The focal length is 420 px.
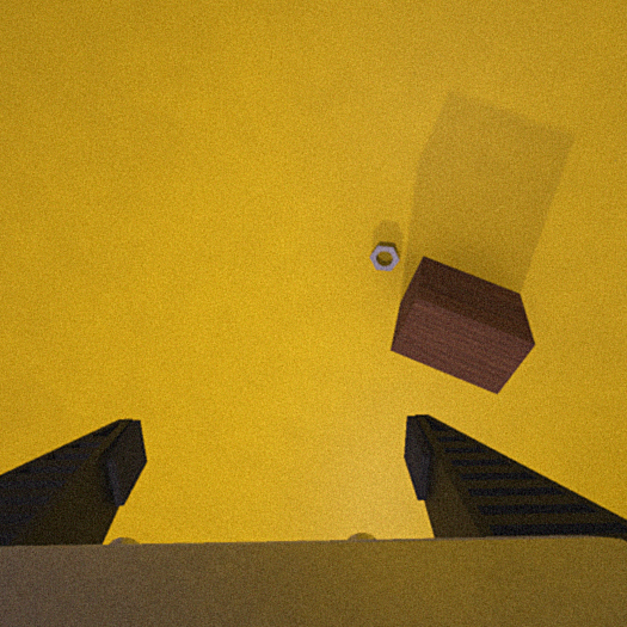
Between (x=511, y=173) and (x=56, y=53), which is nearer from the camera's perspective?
(x=511, y=173)

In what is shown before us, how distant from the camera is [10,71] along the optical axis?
10.81 inches

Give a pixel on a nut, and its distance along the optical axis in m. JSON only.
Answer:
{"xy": [382, 263], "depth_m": 0.268}

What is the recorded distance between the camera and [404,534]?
1.336 ft

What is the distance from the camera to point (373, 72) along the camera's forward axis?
0.721ft

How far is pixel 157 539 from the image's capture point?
54.7 cm

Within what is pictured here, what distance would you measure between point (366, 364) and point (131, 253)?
7.76 inches

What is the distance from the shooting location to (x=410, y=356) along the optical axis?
0.24 metres

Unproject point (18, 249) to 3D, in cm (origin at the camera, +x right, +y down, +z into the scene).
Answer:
(-24.6, -5.4, 35.4)

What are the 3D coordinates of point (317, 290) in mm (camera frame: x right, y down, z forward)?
(2, -16, 296)

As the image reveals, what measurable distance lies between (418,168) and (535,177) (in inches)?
2.41

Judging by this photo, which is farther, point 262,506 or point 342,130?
point 262,506

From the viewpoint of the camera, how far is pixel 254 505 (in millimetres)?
450

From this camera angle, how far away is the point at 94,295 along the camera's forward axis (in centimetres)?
35.7

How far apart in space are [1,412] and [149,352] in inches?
10.20

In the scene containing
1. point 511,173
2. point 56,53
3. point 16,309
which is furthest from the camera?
point 16,309

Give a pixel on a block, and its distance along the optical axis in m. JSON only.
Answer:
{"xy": [462, 326], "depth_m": 0.219}

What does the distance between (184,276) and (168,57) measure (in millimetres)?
144

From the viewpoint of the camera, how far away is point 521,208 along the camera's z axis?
9.21 inches
